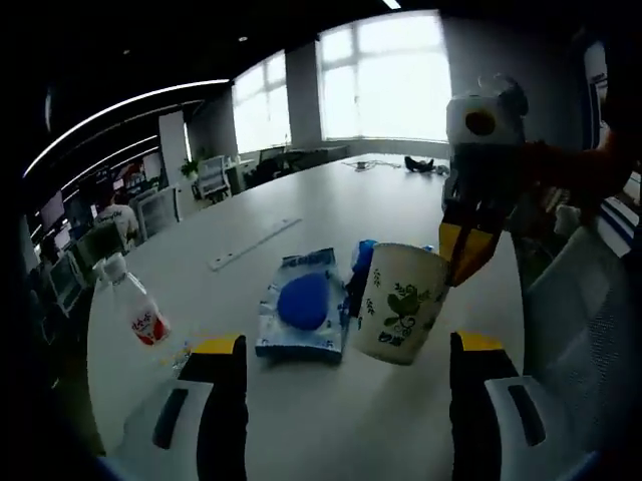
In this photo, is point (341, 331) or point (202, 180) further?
point (202, 180)

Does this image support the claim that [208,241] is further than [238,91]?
No

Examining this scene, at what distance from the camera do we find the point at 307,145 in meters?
2.888

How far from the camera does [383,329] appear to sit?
0.437 feet

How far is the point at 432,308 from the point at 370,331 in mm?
47

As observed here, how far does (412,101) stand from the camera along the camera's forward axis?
73.58 inches

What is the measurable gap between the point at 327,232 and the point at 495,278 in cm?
38.6

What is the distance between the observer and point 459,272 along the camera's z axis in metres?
0.139

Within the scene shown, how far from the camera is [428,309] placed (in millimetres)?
134

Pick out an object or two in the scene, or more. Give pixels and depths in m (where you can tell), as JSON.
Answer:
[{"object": "small bottle", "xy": [135, 313]}, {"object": "white table", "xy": [301, 421], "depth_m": 0.162}, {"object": "grey chair", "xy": [592, 331]}, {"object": "white paper cup", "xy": [401, 301], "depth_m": 0.134}, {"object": "white strip", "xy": [256, 244], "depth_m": 0.502}]

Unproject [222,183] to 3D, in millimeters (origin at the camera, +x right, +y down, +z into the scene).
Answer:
(-1820, -967, 2766)

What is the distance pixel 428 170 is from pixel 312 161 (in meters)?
1.800

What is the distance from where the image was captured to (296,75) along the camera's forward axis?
2387 mm

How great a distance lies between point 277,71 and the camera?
99.05 inches

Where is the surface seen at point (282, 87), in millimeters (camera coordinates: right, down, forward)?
(-966, -2592, 2635)

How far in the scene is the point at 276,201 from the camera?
0.784 m

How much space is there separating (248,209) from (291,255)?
0.419m

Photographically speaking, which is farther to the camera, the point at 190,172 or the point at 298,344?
the point at 190,172
